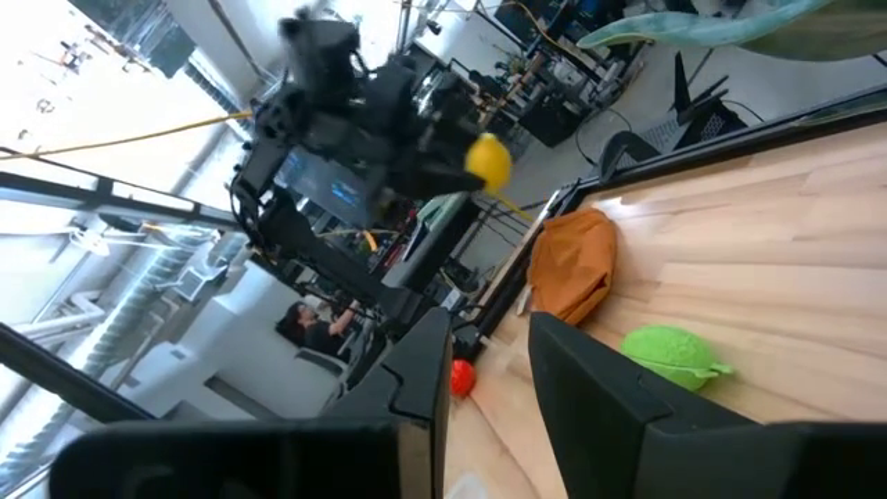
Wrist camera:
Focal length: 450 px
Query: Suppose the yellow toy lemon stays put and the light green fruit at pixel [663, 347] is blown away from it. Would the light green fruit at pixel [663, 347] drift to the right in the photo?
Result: yes
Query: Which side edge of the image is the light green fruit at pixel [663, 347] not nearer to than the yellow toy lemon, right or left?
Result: left
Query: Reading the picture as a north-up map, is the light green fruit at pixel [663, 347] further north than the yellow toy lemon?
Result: no
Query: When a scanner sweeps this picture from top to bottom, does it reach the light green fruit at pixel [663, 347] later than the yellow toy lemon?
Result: yes
